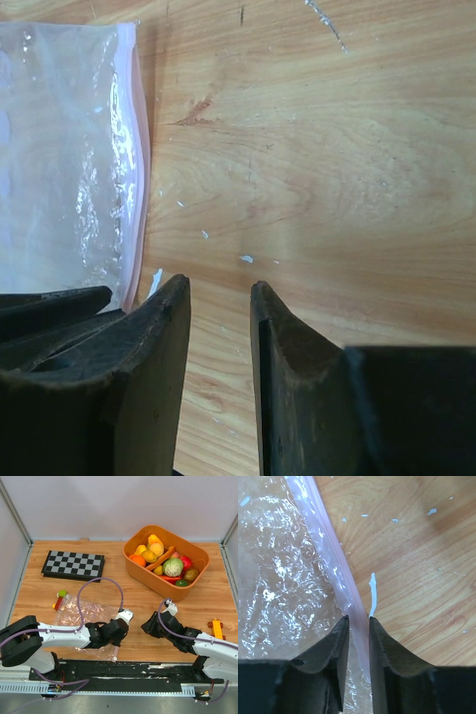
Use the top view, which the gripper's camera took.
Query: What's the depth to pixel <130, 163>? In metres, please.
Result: approx. 0.230 m
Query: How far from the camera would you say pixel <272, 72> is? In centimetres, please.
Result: approx. 17.1 cm
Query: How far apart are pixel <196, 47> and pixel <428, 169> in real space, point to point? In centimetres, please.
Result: approx. 11.5 cm
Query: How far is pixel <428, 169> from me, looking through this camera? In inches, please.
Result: approx. 5.6 in
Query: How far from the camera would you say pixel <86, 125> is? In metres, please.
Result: approx. 0.247 m
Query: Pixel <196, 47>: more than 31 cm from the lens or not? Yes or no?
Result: no
